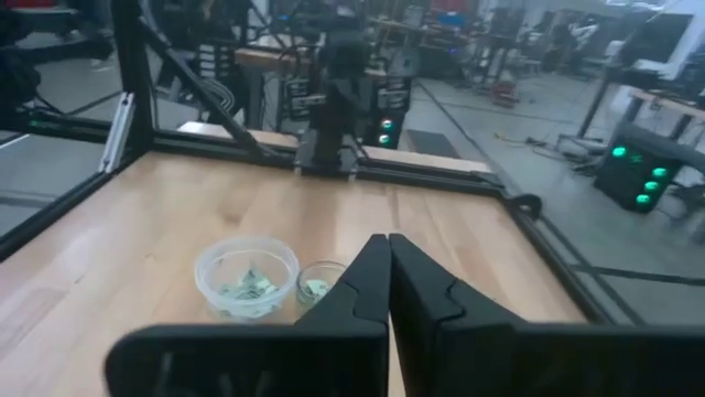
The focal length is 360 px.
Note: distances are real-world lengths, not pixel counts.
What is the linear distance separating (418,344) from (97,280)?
44.1cm

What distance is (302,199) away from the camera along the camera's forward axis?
0.621 meters

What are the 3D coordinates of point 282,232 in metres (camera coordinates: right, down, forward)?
(-0.100, 0.050, 0.529)

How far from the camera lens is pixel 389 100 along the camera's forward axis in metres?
0.530

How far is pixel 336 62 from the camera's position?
0.497 metres

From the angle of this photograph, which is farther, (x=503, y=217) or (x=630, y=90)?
(x=630, y=90)

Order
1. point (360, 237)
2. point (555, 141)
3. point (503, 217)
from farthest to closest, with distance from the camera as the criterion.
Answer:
1. point (555, 141)
2. point (503, 217)
3. point (360, 237)

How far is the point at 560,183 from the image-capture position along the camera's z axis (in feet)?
10.558

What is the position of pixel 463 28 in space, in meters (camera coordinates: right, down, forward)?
(1.465, -2.208, 4.618)

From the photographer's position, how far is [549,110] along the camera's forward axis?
14.622 ft

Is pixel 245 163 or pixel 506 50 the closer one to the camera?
pixel 245 163

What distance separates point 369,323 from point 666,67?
450.6 cm

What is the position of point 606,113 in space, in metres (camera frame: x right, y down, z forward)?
(2.669, -0.887, 3.693)

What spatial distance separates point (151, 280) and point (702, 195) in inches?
158.46

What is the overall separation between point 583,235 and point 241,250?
105.91 inches

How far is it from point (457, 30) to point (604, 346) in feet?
17.334

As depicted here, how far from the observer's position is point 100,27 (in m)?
0.845

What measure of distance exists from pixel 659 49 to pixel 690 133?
33.92 inches

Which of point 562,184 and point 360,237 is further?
point 562,184

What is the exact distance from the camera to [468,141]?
365.6cm

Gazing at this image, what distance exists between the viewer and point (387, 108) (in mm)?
533

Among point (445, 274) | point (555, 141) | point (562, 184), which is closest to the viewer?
point (445, 274)

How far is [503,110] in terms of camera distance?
4874 mm
